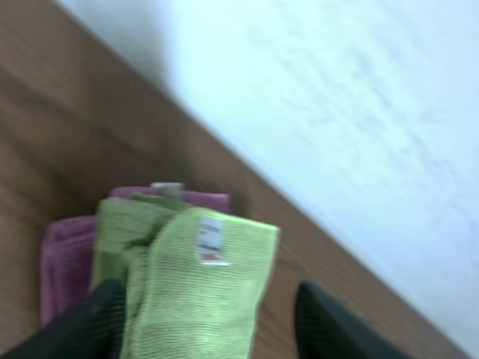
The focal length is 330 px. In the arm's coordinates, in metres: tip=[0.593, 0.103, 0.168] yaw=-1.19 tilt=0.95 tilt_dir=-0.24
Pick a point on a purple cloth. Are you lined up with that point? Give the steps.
Purple cloth: at (69, 237)
Going straight down, the gripper lands at: (57, 278)
Error right in the image ≈ 0.005 m
Error up in the image ≈ 0.026 m
Image right, in the arm's axes = (cos(yaw), sin(yaw)) = (cos(-1.19), sin(-1.19)) = (0.372, -0.928)
Image up, in the arm's axes = (-sin(yaw), cos(yaw)) = (0.928, 0.372)
Move = error right × image right + error up × image up = 0.005 × (0.372, -0.928) + 0.026 × (0.928, 0.372) = (0.026, 0.005) m
Goal = tip + move = (0.593, 0.103) + (0.026, 0.005) = (0.619, 0.108) m
Distance to move = √(0.026² + 0.005²) = 0.026 m
Lined up (within 0.02 m)? 0.026 ≥ 0.02, so no
